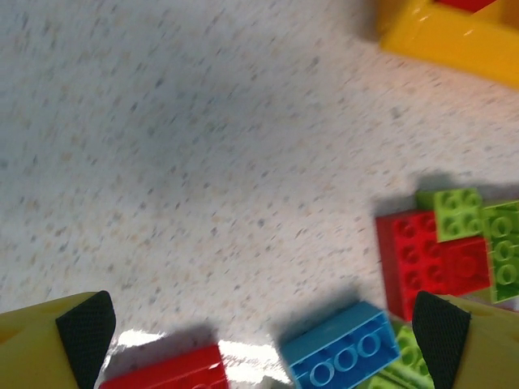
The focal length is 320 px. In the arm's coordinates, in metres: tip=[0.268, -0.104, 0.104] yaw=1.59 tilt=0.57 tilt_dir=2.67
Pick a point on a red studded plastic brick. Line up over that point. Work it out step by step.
Red studded plastic brick: at (408, 246)
Where the gripper would land: (218, 256)
Offset right in the image ≈ 0.111 m
Offset up in the image ≈ 0.005 m
Image right, in the arm's axes = (cos(yaw), sin(yaw)) = (cos(1.59), sin(1.59)) = (-0.019, 1.000)
Image up, in the arm's axes = (-sin(yaw), cos(yaw)) = (-1.000, -0.019)
Move = offset right · image right + offset up · image up = 0.111 · (-0.019, 1.000) + 0.005 · (-1.000, -0.019) = (-0.007, 0.111) m
Target = tip + move = (0.268, -0.104) + (-0.007, 0.111) = (0.261, 0.007) m
Distance to move = √((-0.007)² + 0.111²) = 0.111 m
Lined up to begin with (within 0.02 m)? 0.111 ≥ 0.02, so no
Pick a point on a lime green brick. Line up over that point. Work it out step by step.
Lime green brick: at (456, 207)
Where the gripper would land: (218, 256)
Offset right in the image ≈ 0.144 m
Offset up in the image ≈ 0.029 m
Image right, in the arm's axes = (cos(yaw), sin(yaw)) = (cos(1.59), sin(1.59)) = (-0.019, 1.000)
Image up, in the arm's axes = (-sin(yaw), cos(yaw)) = (-1.000, -0.019)
Move = offset right · image right + offset up · image up = 0.144 · (-0.019, 1.000) + 0.029 · (-1.000, -0.019) = (-0.032, 0.143) m
Target = tip + move = (0.268, -0.104) + (-0.032, 0.143) = (0.236, 0.039) m
Distance to move = √((-0.032)² + 0.143²) = 0.147 m
Lined up to begin with (within 0.02 m)? 0.147 ≥ 0.02, so no
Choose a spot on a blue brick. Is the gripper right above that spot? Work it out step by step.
Blue brick: at (352, 346)
Where the gripper would land: (218, 256)
Offset right in the image ≈ 0.074 m
Offset up in the image ≈ -0.051 m
Image right, in the arm's axes = (cos(yaw), sin(yaw)) = (cos(1.59), sin(1.59)) = (-0.019, 1.000)
Image up, in the arm's axes = (-sin(yaw), cos(yaw)) = (-1.000, -0.019)
Move = offset right · image right + offset up · image up = 0.074 · (-0.019, 1.000) + (-0.051) · (-1.000, -0.019) = (0.050, 0.075) m
Target = tip + move = (0.268, -0.104) + (0.050, 0.075) = (0.318, -0.029) m
Distance to move = √(0.050² + 0.075²) = 0.090 m
Lined up (within 0.02 m)? 0.090 ≥ 0.02, so no
